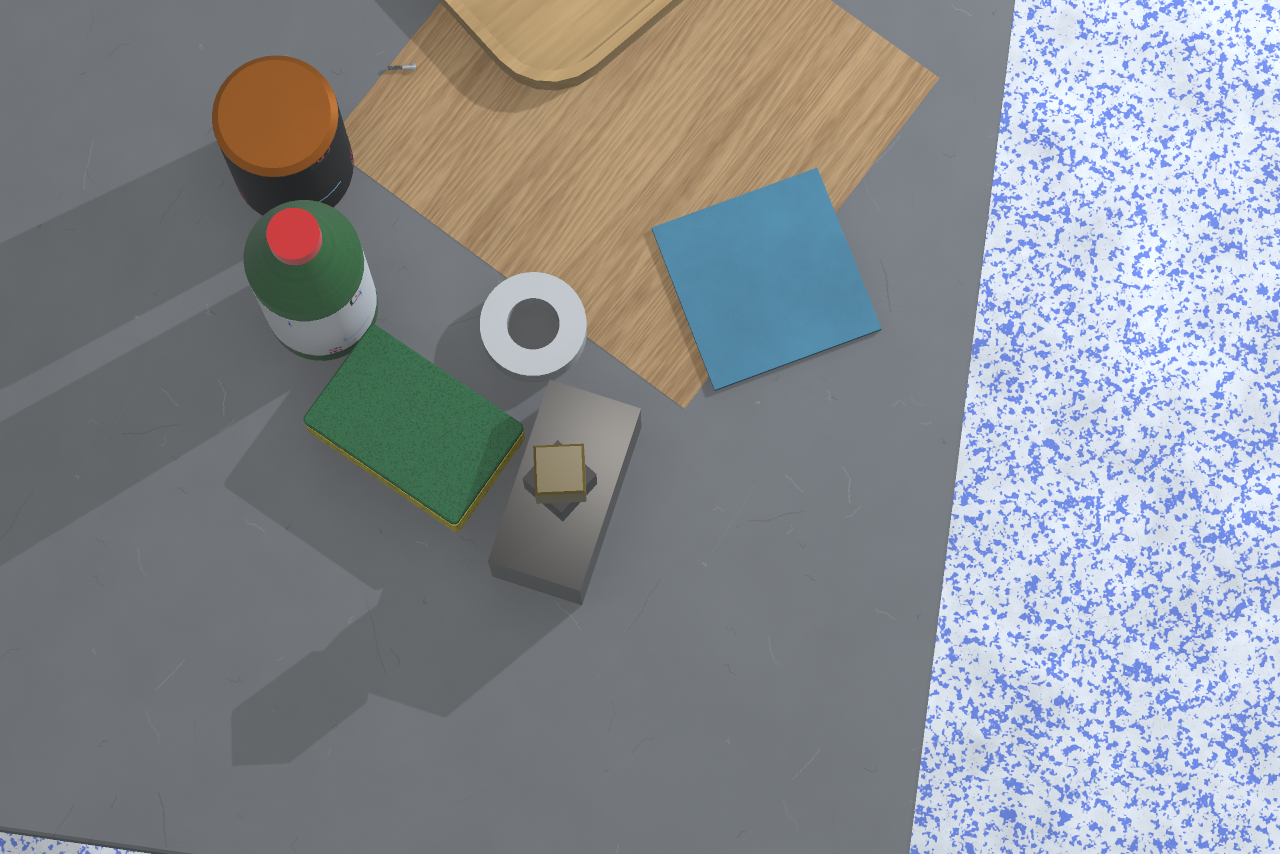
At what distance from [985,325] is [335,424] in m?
0.885

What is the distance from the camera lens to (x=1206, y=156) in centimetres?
272.5

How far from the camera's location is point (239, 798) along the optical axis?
193.4 cm

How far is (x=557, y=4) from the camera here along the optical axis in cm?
203.1

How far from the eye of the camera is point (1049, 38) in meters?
2.746

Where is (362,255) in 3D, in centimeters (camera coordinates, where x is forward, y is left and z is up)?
(188.5, 16.0, 9.9)

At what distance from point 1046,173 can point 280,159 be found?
0.989m

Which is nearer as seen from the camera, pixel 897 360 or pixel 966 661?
pixel 897 360

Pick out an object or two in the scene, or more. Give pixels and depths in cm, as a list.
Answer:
- cube [559,473]: 185.7 cm
- tile [766,279]: 199.4 cm

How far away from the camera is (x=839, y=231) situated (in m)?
2.000

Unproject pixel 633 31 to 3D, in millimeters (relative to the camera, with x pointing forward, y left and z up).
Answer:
(2012, 4, 244)

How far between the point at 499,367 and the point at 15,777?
1.238 feet

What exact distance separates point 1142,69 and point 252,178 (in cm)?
106.1

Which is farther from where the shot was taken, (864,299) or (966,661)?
(966,661)

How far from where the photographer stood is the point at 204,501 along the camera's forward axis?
77.59 inches

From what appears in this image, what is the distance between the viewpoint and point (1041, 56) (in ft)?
8.999

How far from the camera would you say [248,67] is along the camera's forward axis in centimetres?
191.1
